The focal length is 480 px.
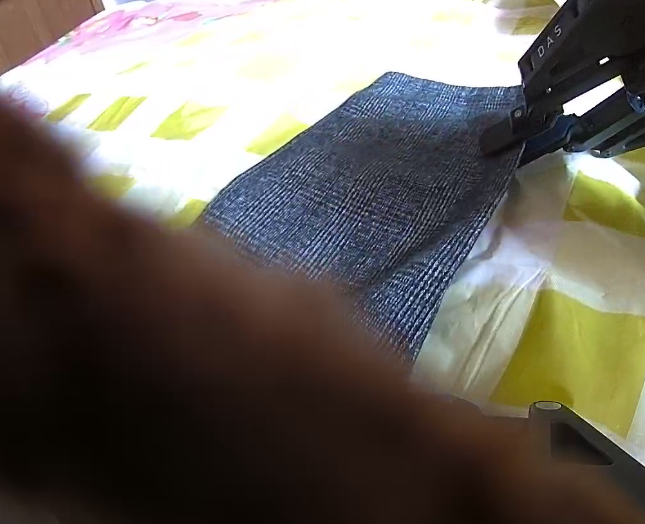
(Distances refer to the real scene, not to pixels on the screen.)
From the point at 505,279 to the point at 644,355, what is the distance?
6.9 centimetres

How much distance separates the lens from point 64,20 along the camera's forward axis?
2.355 meters

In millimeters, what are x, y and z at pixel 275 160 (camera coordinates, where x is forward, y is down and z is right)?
(296, -64, -29)

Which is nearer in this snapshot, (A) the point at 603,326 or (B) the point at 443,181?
(A) the point at 603,326

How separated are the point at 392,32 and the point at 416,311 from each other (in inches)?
16.60

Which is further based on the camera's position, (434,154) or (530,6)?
(530,6)

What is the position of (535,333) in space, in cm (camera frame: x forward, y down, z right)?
(16.9, 2.7, 8.2)

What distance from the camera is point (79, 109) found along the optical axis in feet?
1.588

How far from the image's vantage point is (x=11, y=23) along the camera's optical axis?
2.080m

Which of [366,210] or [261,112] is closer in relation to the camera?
[366,210]

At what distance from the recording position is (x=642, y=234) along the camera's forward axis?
201mm

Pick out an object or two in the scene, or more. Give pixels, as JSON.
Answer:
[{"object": "blurred brown sleeve", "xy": [62, 297]}]

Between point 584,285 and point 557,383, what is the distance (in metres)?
0.054

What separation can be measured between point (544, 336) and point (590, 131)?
5.67 inches

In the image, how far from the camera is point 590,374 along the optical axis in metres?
0.148

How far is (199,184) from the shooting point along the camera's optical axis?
30.6 centimetres

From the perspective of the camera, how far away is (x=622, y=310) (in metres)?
0.167

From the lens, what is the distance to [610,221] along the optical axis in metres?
0.213
